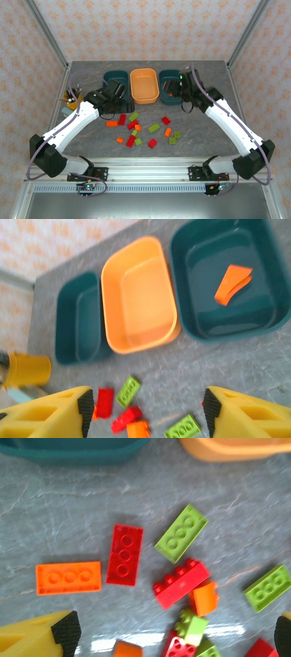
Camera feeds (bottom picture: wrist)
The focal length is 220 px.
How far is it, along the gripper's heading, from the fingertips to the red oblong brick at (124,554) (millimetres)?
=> 137 mm
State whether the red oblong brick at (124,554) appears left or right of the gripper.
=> Left
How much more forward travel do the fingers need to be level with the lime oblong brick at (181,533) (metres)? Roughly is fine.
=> 0.17 m
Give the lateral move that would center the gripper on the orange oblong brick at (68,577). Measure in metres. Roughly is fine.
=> Left by 0.12 m
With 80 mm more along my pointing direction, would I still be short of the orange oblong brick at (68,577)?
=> Yep
